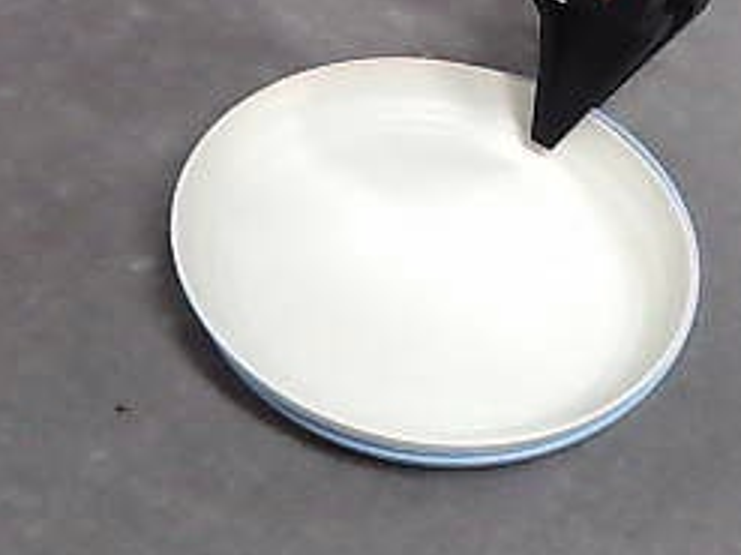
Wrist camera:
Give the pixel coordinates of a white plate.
(421, 250)
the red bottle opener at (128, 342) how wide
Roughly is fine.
Not in frame.
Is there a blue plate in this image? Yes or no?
Yes.
